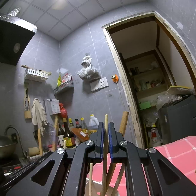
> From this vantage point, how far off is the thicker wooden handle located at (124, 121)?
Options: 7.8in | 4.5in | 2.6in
4.5in
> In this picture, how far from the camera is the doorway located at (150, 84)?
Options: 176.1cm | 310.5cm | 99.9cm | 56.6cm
176.1cm
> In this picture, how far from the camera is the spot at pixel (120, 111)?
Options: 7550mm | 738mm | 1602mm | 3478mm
738mm
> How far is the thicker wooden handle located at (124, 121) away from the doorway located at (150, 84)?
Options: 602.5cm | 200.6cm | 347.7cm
200.6cm
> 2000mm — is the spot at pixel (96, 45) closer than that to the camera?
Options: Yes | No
Yes
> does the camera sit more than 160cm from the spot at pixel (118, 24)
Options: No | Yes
No
